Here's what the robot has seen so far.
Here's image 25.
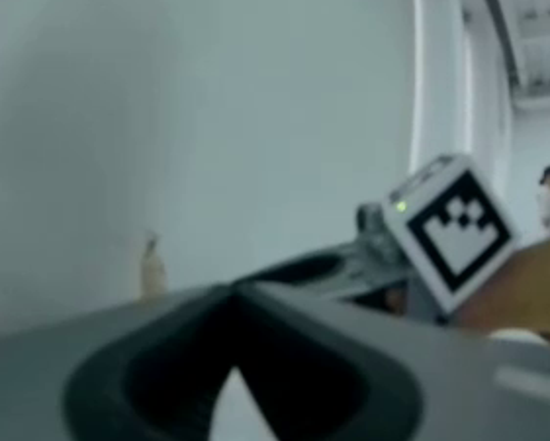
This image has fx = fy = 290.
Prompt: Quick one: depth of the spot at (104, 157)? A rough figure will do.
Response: around 38 centimeters

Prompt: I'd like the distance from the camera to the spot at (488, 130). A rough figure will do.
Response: around 181 centimeters

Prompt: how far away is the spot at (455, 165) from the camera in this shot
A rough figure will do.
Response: around 16 centimeters

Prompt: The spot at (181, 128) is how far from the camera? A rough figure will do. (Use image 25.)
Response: around 45 centimeters

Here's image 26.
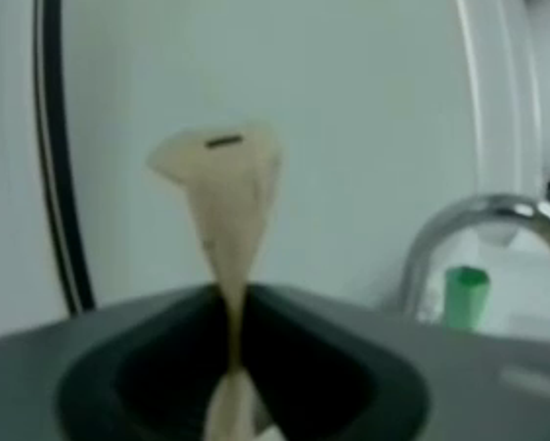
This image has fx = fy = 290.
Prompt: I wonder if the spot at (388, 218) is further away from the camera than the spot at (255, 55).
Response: yep

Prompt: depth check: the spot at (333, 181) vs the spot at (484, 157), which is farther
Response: the spot at (484, 157)

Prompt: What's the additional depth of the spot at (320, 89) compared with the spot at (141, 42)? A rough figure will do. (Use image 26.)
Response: around 19 centimeters

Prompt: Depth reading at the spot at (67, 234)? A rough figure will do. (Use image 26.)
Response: around 25 centimeters

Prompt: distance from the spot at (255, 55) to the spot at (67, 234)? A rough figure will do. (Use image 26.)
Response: around 32 centimeters

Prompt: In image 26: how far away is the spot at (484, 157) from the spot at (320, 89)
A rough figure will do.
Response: around 119 centimeters

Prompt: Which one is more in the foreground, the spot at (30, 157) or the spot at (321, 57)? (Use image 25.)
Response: the spot at (30, 157)

